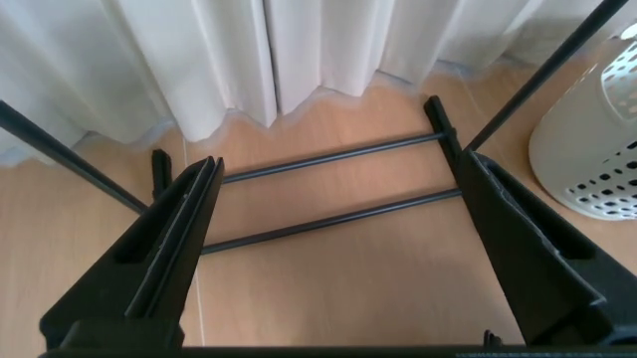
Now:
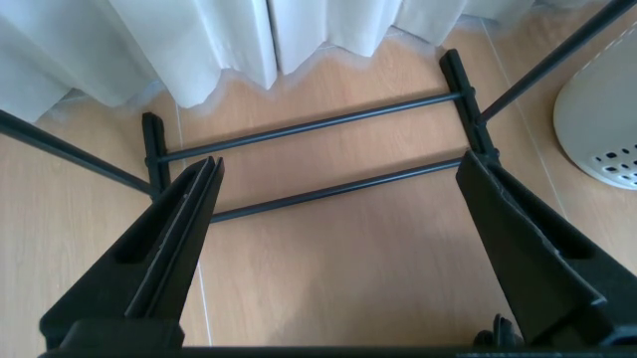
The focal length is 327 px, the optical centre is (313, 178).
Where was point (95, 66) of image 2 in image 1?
[114, 106]
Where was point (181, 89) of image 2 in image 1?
[189, 124]
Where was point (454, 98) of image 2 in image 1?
[438, 138]
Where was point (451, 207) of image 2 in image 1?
[440, 237]
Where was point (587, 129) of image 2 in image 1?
[559, 164]
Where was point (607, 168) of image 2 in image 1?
[580, 199]
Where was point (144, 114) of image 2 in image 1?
[154, 151]
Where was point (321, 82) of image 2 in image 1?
[318, 123]
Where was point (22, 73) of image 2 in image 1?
[48, 112]
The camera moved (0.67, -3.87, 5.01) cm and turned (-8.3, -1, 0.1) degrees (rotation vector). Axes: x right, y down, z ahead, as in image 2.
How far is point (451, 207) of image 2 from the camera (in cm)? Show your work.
Same point in image 1: (440, 237)
Lens distortion: small
Corrected for the turn = (440, 237) rotated by (8.3, 1, -0.1) degrees = (445, 189)
Disparity in y = 189 - 207 = -18 px
Pixels from centre = 189 - 178 = 11 px
Depth = (focal length * move down - pixels from centre * move ahead) / disparity = (327 * (-3.87) - 11 * 5.01) / (-18) = (-1265.49 - 55.11) / (-18) = -1320.6 / (-18) = 73.4 cm
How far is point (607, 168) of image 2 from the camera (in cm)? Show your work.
Same point in image 1: (580, 199)
Lens distortion: small
Corrected for the turn = (580, 199) rotated by (8.3, 1, -0.1) degrees = (590, 151)
Disparity in x = 590 - 607 = -17 px
Pixels from centre = 590 - 313 = 277 px
Depth = (focal length * move right - pixels from centre * move ahead) / disparity = (327 * 0.67 - 277 * 5.01) / (-17) = (219.09 - 1387.77) / (-17) = -1168.68 / (-17) = 68.7 cm
